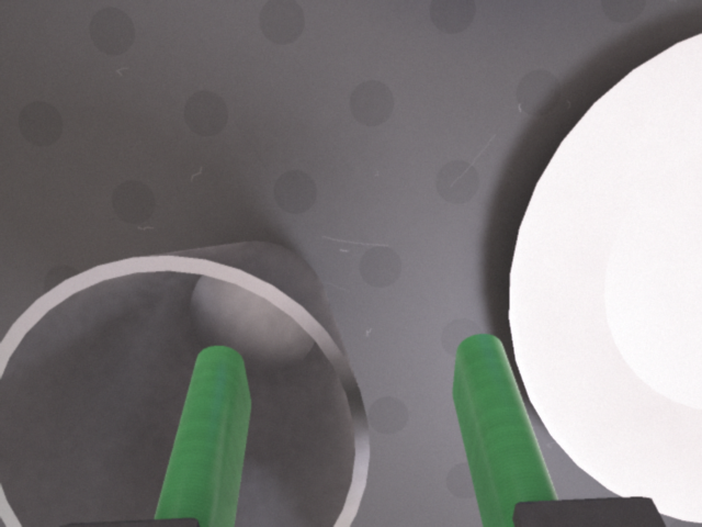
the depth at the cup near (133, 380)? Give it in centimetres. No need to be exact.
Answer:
18
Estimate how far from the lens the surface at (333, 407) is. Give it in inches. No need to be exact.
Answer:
6
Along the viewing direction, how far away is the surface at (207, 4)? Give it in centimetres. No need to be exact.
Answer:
21
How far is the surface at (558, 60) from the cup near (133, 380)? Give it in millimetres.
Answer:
183
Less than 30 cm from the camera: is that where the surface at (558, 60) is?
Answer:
yes
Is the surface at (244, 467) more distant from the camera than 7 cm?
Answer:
yes
